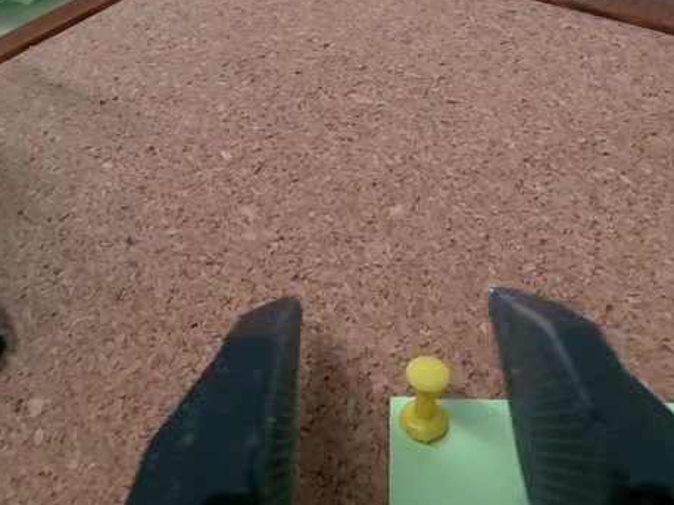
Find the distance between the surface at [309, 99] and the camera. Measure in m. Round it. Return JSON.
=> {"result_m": 0.17}
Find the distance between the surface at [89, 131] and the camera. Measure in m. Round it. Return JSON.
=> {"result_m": 0.18}
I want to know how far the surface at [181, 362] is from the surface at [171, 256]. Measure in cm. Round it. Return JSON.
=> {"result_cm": 3}
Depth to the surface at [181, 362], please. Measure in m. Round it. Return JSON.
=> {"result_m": 0.11}
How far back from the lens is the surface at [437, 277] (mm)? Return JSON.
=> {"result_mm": 117}
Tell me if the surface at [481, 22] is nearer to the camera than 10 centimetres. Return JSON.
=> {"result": false}
